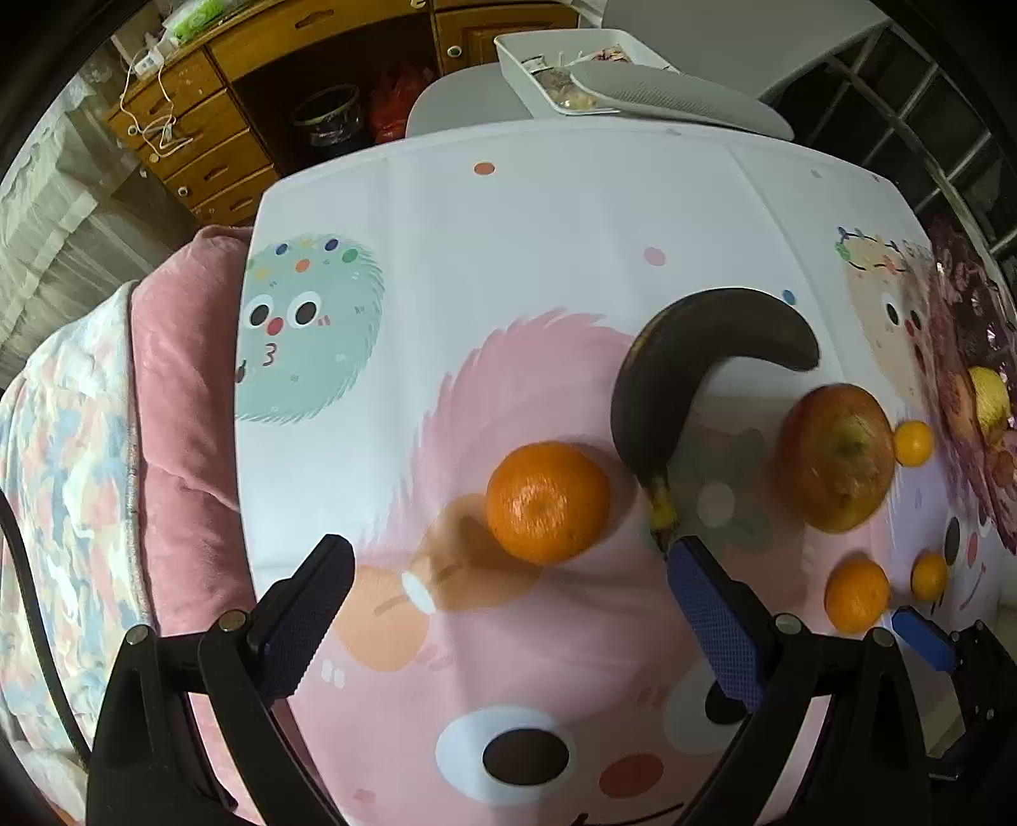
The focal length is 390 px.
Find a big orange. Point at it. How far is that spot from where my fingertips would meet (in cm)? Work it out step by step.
Where the fingertips would meet: pixel (505, 533), depth: about 13.1 cm
Big orange: pixel (548, 494), depth: about 12.8 cm
Forward = object depth - fingertip depth = 12.8 - 13.1 = -0.3 cm
Right of the fingertips: about 1.4 cm
Down from the fingertips: about -1.4 cm
Straight-line distance = sqrt(forward^2 + right^2 + down^2) = sqrt((-0.3)^2 + 1.4^2 + (-1.4)^2) = 2.0 cm
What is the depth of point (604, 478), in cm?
13.9
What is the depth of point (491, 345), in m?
0.175
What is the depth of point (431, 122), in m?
0.459
